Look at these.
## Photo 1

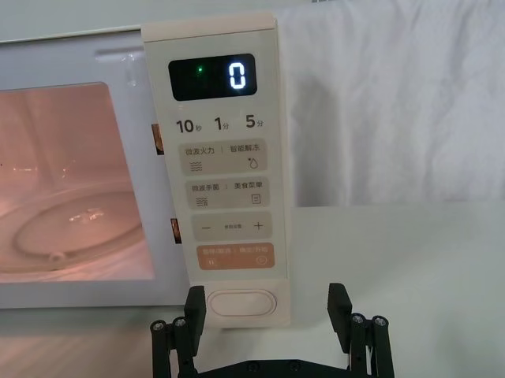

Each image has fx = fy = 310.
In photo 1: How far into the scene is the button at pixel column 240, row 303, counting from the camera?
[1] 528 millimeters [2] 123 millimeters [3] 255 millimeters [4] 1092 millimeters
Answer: 3
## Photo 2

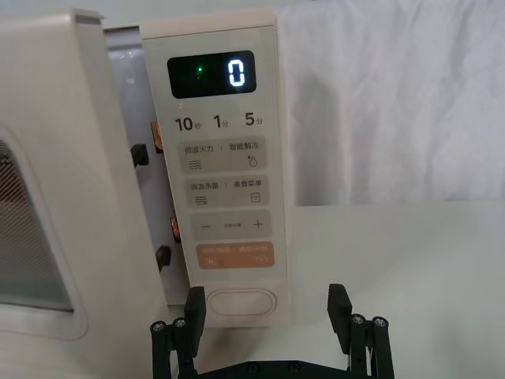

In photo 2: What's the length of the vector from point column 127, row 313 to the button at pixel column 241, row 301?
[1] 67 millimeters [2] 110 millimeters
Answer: 2
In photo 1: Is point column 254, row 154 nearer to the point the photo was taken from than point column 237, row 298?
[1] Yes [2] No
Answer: 1
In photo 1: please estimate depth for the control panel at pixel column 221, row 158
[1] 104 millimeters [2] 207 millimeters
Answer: 2
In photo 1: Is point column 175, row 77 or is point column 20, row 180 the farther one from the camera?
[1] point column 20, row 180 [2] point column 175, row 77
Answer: 1
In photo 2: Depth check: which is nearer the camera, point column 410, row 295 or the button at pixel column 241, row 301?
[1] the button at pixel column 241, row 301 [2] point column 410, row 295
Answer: 1
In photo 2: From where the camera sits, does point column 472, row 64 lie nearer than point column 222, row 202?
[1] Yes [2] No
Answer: 2
